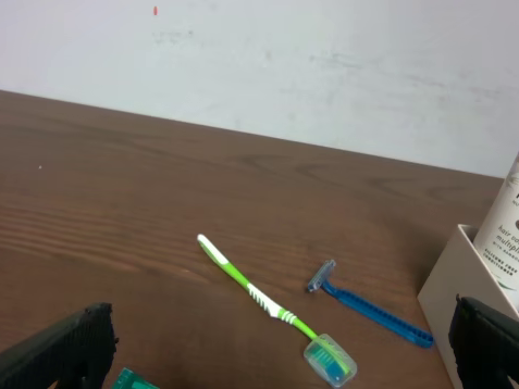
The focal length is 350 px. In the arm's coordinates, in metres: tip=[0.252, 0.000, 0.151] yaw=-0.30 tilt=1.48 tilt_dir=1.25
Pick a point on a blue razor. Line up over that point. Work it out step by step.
Blue razor: at (385, 318)
Going straight down, the gripper lands: below the image
Gap right in the image ≈ 0.130 m
Gap up in the image ≈ 0.144 m
Image right, in the arm's axes = (cos(yaw), sin(yaw)) = (cos(-0.30), sin(-0.30)) = (0.955, -0.296)
Image up, in the arm's axes = (-sin(yaw), cos(yaw)) = (0.296, 0.955)
Move = gap right × image right + gap up × image up = 0.130 × (0.955, -0.296) + 0.144 × (0.296, 0.955) = (0.167, 0.099) m
Goal = tip + move = (0.252, 0.000) + (0.167, 0.099) = (0.419, 0.099) m
Length of the move = √(0.167² + 0.099²) = 0.194 m
Lined up before the move (within 0.02 m)? 0.194 ≥ 0.02, so no
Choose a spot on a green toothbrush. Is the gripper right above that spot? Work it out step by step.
Green toothbrush: at (332, 363)
Going straight down, the gripper lands: below the image
Gap right in the image ≈ 0.073 m
Gap up in the image ≈ 0.090 m
Image right, in the arm's axes = (cos(yaw), sin(yaw)) = (cos(-0.30), sin(-0.30)) = (0.955, -0.296)
Image up, in the arm's axes = (-sin(yaw), cos(yaw)) = (0.296, 0.955)
Move = gap right × image right + gap up × image up = 0.073 × (0.955, -0.296) + 0.090 × (0.296, 0.955) = (0.096, 0.064) m
Goal = tip + move = (0.252, 0.000) + (0.096, 0.064) = (0.348, 0.064) m
Length of the move = √(0.096² + 0.064²) = 0.115 m
Lined up (within 0.02 m)? 0.115 ≥ 0.02, so no
